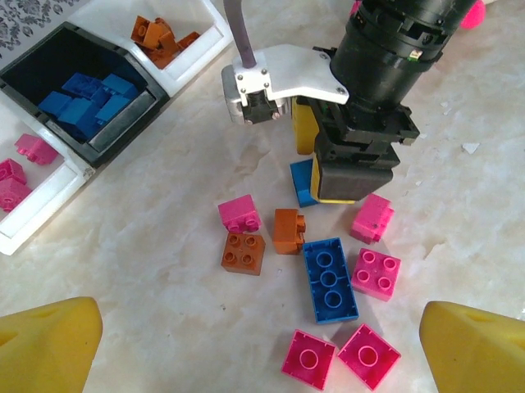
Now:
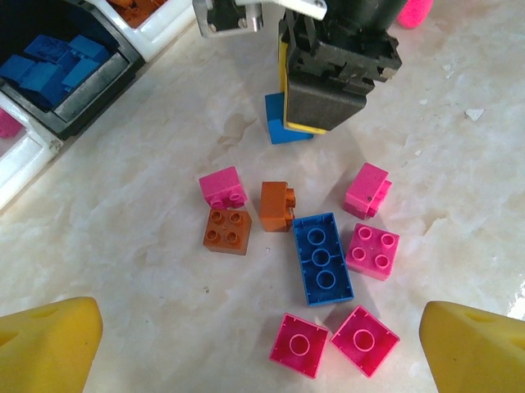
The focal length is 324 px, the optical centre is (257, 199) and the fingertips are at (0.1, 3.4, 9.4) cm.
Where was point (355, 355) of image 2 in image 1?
[360, 370]
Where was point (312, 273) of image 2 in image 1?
[320, 293]
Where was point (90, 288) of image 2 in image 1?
[116, 304]
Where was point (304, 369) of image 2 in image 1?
[313, 382]
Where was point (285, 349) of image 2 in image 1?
[295, 363]
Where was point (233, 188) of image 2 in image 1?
[249, 214]
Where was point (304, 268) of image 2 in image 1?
[313, 288]
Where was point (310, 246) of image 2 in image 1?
[319, 268]
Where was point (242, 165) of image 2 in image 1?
[256, 193]
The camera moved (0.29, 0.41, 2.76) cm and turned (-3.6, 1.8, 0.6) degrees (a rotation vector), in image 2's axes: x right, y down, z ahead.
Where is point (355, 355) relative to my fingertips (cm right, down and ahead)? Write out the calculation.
In image 1: (360, 370)
Lens distortion: small
With the camera's turn undone = (360, 370) rotated by (3.6, -1.8, -0.6) degrees = (348, 342)
Parallax in y = 342 - 355 = -13 px
Pixels from centre = 342 - 199 = 143 px
Depth = (focal length * move down - pixels from centre * move ahead) / parallax = (324 * 0.41 - 143 * 2.76) / (-13) = (132.84 - 394.68) / (-13) = -261.84 / (-13) = 20.1 cm
Right of the camera ≈ 6.2 cm
Down from the camera ≈ 9.9 cm
Offset = (right, down, depth) - fingertips = (6.2, 9.9, 20.1) - (0.1, 3.4, 9.4) = (6.1, 6.5, 10.7) cm
If I closed now, would that point be between the fingertips? no
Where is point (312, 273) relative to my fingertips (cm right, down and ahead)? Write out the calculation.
In image 1: (320, 293)
Lens distortion: small
With the camera's turn undone = (320, 293) rotated by (3.6, -1.8, -0.6) degrees = (309, 270)
Parallax in x = 309 - 312 = -3 px, too small to triangulate
Depth by eye ≈ 23.4 cm
Right of the camera = (x - centre x) * depth / focal length = (312 - 257) * 23.4 / 324 = 4.0 cm
Down from the camera = (y - centre y) * depth / focal length = (273 - 199) * 23.4 / 324 = 5.3 cm
Offset = (right, down, depth) - fingertips = (4.0, 5.3, 23.4) - (0.1, 3.4, 9.4) = (3.9, 1.9, 14.0) cm
If I closed now, would that point be between the fingertips? no
